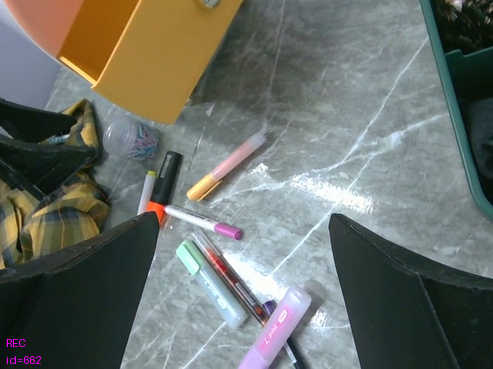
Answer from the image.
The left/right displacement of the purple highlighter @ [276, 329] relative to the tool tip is 0.027 metres right.
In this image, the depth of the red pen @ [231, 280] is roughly 0.325 metres.
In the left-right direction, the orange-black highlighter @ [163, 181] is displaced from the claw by 0.114 metres left.
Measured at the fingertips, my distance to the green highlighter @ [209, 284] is 0.207 metres.
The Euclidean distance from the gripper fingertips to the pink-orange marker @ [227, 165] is 0.203 metres.
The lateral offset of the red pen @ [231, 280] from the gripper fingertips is 0.018 metres left.
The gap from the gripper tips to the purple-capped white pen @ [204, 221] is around 0.217 metres.
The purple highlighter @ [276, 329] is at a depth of 0.270 metres.
